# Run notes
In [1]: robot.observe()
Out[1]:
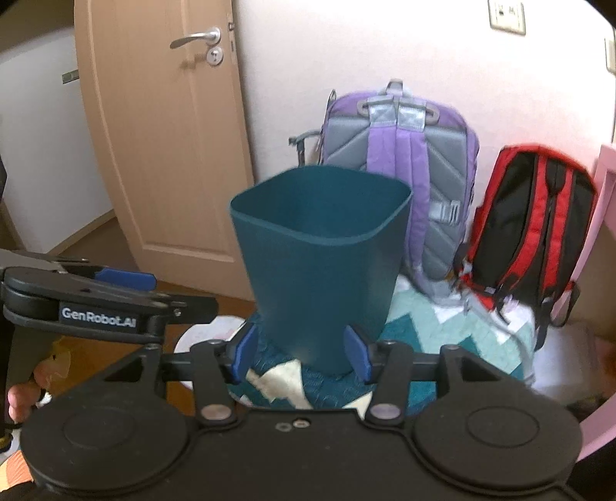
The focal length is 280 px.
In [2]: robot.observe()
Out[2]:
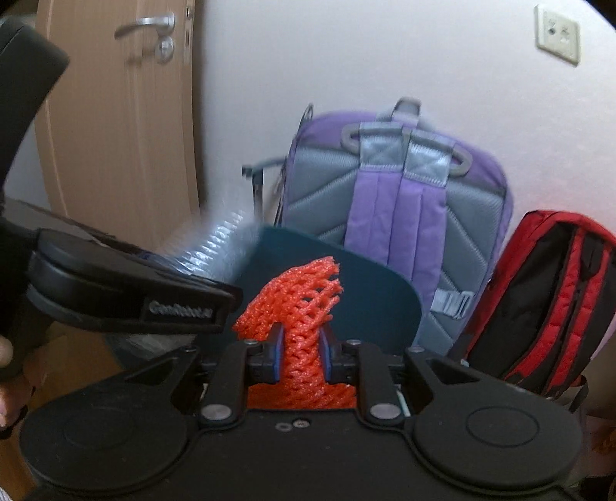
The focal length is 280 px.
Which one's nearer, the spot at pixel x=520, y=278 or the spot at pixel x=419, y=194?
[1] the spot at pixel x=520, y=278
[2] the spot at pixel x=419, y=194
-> 2
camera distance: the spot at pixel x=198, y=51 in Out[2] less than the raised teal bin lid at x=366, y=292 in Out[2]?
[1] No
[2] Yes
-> 1
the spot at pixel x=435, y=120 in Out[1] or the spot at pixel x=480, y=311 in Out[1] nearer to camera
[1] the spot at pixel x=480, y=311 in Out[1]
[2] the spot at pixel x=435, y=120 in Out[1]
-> 2
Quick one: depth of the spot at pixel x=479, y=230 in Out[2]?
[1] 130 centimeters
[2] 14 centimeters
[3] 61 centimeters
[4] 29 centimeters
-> 4
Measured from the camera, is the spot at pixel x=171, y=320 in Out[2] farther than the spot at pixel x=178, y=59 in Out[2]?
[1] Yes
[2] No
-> 2
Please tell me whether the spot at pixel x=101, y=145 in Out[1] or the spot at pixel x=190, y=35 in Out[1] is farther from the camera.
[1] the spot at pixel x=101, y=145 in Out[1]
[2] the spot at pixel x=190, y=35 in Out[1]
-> 1
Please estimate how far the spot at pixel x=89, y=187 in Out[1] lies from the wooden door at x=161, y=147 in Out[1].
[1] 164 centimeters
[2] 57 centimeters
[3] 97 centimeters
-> 1
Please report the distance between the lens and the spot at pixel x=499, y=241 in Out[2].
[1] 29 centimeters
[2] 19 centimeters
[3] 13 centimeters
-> 1
